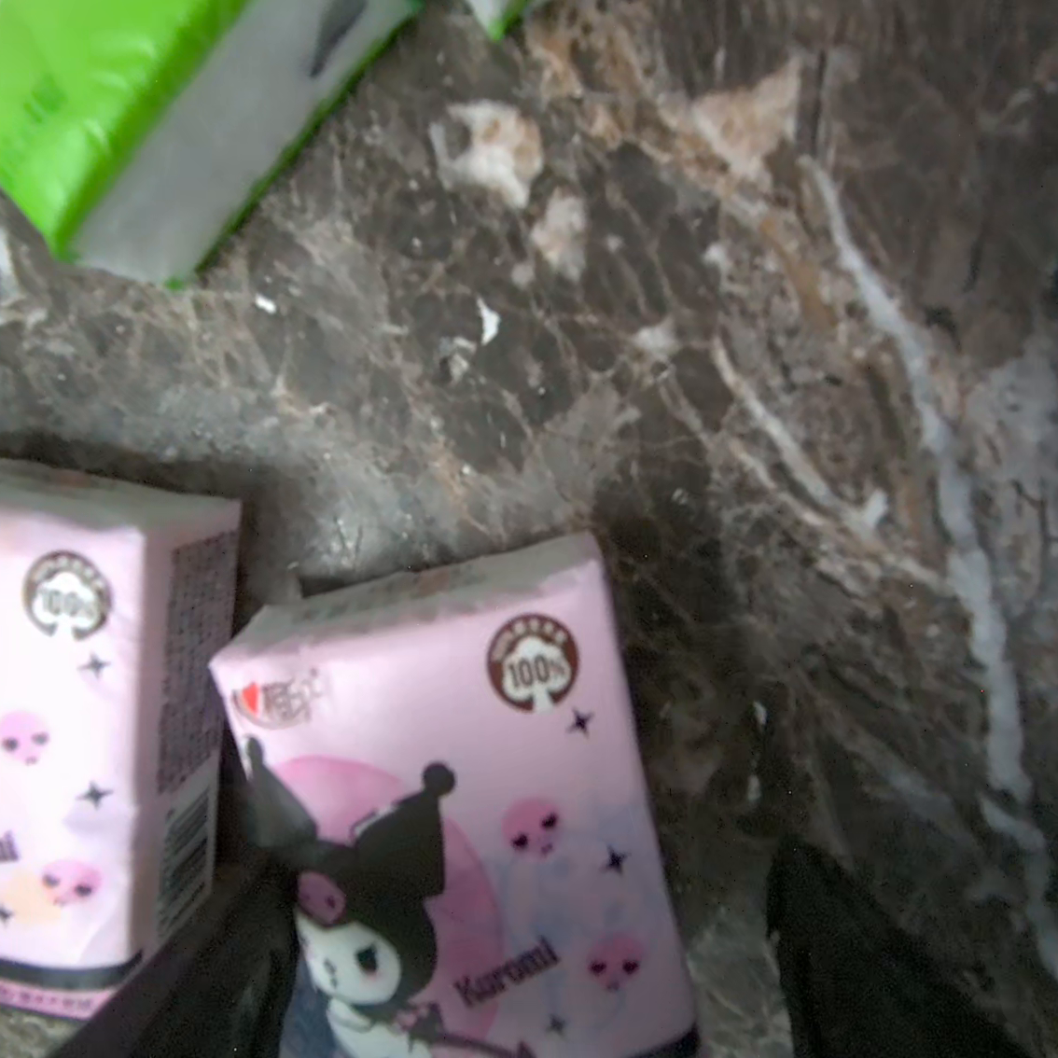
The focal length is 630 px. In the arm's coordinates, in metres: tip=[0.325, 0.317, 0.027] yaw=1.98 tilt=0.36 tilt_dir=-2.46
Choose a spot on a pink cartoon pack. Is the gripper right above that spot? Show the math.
Pink cartoon pack: pixel (448, 792)
Going straight down, the gripper lands at: (533, 872)
Error right in the picture ≈ -0.009 m
Error up in the picture ≈ 0.019 m
Picture right, in the arm's axes = (cos(yaw), sin(yaw)) = (cos(1.98), sin(1.98)) = (-0.398, 0.917)
Picture up, in the arm's axes = (-sin(yaw), cos(yaw)) = (-0.917, -0.398)
Move = error right × picture right + error up × picture up = -0.009 × (-0.398, 0.917) + 0.019 × (-0.917, -0.398) = (-0.014, -0.016) m
New position = tip + move = (0.325, 0.317) + (-0.014, -0.016) = (0.311, 0.301) m
Length of the move = √((-0.014)² + (-0.016)²) = 0.021 m
Lined up (within 0.02 m)? 0.021 ≥ 0.02, so no
